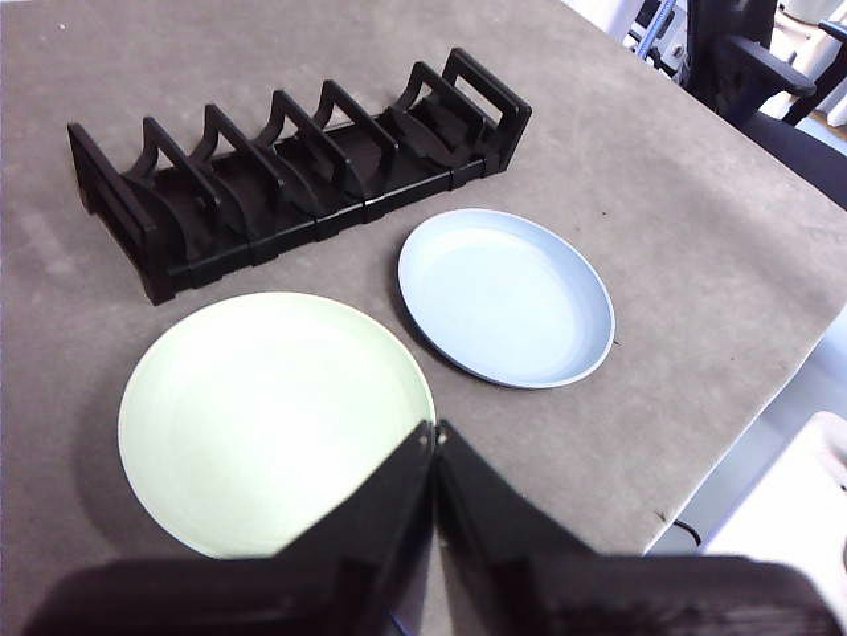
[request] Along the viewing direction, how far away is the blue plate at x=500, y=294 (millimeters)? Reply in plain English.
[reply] Somewhere near 548 mm.
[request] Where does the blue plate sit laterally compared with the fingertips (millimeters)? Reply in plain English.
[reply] 61 mm to the right, roughly.
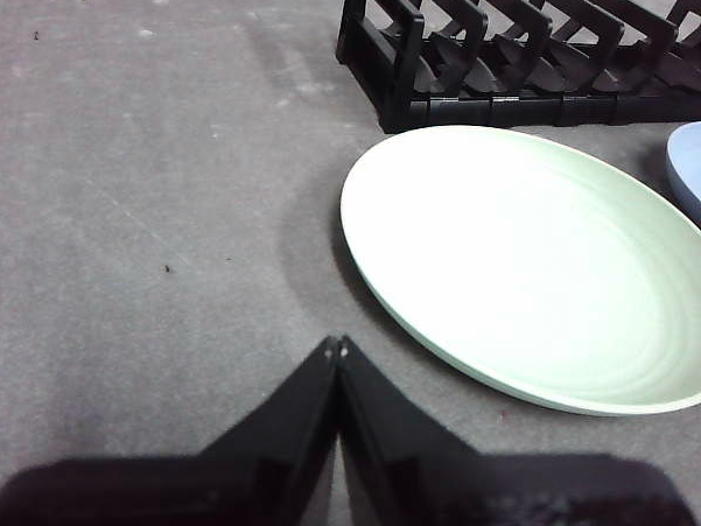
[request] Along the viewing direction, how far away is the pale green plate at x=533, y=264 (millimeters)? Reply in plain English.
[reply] Somewhere near 283 mm.
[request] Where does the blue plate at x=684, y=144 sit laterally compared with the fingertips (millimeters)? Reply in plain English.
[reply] 250 mm to the right, roughly.
